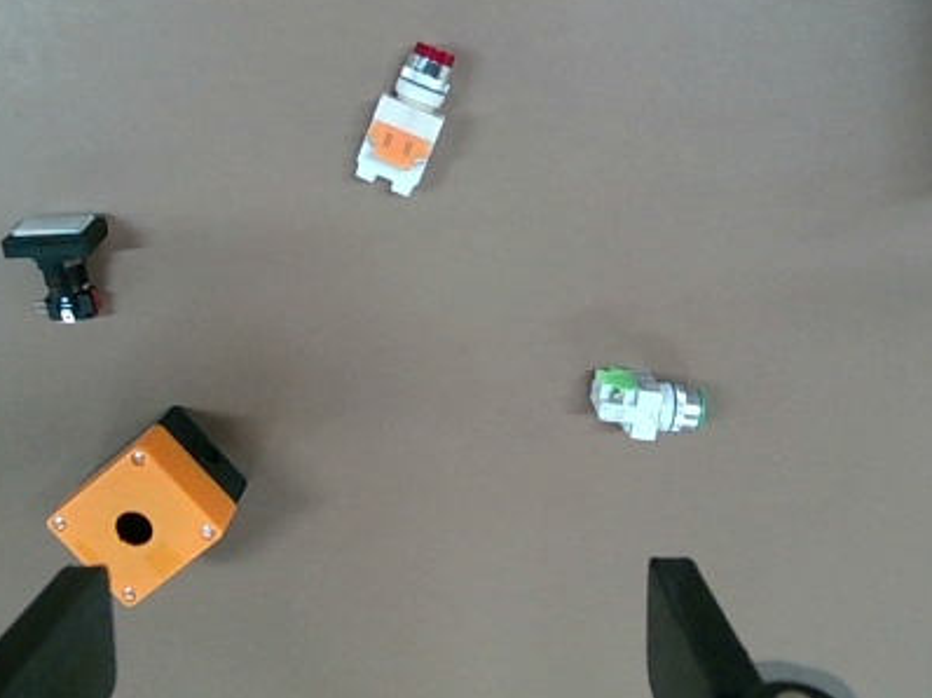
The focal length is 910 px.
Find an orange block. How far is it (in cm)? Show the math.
Location: (158, 504)
Edges: (110, 463), (196, 559)
Size in the image = √((196 - 110)² + (559 - 463)²) = 129 px
Real size ≈ 7.3 cm
Distance = focal length × real size / size in the image = 910 × 7.3 / 129 = 51.5 cm
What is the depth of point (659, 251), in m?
0.53
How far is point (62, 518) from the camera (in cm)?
51.3
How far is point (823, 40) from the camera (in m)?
0.50
